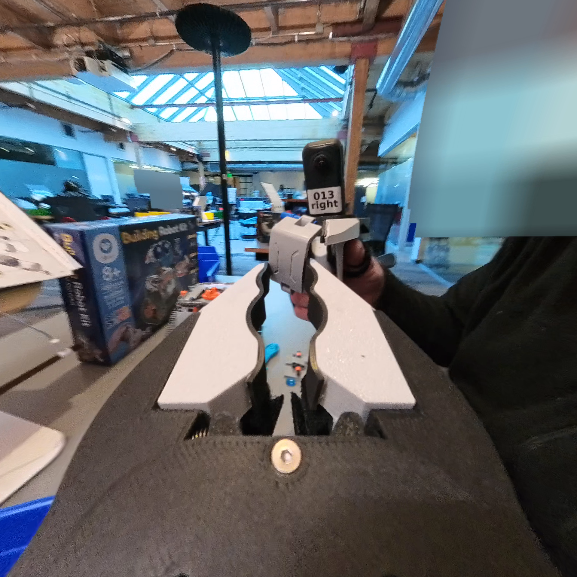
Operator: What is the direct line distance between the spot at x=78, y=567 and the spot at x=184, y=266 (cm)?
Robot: 60.0 centimetres.
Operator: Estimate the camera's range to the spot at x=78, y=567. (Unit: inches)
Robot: 1.4 inches.
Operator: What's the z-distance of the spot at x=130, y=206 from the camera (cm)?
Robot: 349.0 centimetres.
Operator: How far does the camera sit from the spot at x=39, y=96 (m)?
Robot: 4.825 metres.
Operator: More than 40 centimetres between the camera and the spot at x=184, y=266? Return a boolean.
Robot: True
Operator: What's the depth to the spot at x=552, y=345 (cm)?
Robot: 20.9 centimetres.
